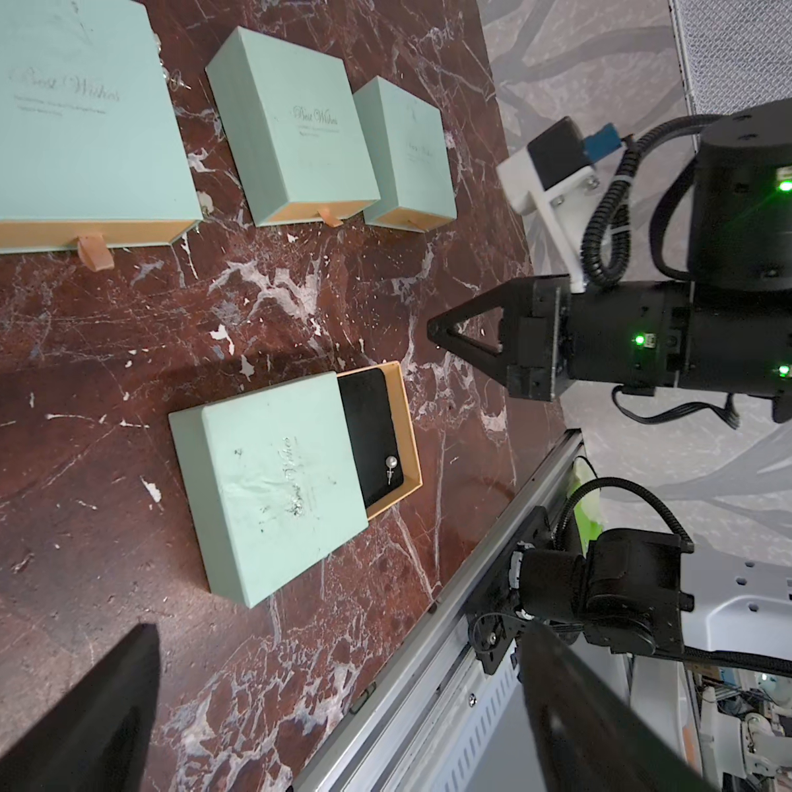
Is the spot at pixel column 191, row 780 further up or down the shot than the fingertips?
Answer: down
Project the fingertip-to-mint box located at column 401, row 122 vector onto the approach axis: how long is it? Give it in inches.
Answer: 13.6 in
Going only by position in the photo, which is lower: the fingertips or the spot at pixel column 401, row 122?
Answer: the fingertips
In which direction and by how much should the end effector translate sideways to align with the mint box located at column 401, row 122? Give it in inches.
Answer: 2.0 in right
